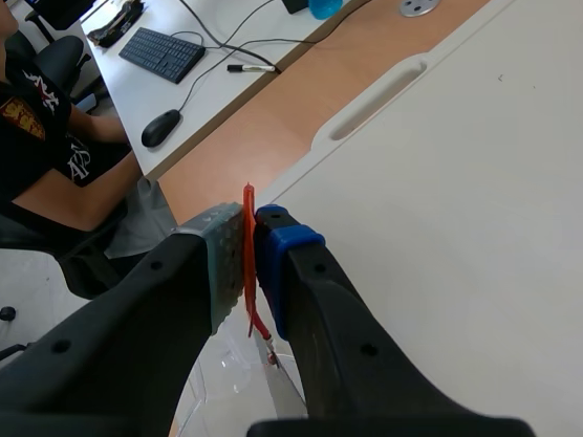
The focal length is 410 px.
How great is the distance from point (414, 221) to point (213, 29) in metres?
0.931

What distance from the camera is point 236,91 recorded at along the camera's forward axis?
0.836 metres

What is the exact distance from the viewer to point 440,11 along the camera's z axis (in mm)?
691

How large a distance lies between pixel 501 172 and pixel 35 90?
1.035 meters

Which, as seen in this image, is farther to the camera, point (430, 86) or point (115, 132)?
point (115, 132)

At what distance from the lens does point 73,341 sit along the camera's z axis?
0.065 m

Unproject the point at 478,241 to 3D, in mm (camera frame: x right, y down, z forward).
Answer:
(117, 14, 256)

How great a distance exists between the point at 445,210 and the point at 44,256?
94.75 inches

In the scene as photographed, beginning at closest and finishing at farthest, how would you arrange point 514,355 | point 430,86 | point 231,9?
point 514,355
point 430,86
point 231,9

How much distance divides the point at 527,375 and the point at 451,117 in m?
0.186

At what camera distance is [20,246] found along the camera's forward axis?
95.5 centimetres

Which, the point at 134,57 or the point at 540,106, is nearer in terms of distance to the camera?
the point at 540,106

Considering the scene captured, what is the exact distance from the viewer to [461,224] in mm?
267

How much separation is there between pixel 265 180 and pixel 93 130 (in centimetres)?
72.0

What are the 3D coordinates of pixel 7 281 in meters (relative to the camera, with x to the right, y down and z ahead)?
(-1.569, 0.348, 2.246)

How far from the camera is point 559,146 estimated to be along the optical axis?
0.261 metres

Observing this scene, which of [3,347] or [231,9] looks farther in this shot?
[3,347]

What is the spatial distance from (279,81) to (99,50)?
878 mm

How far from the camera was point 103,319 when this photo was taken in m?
0.070

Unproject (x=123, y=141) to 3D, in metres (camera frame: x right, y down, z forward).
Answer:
(-0.486, -0.222, 1.176)

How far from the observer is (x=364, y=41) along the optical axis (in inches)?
29.42

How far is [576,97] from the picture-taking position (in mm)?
271

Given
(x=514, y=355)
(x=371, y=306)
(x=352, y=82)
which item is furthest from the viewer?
(x=352, y=82)
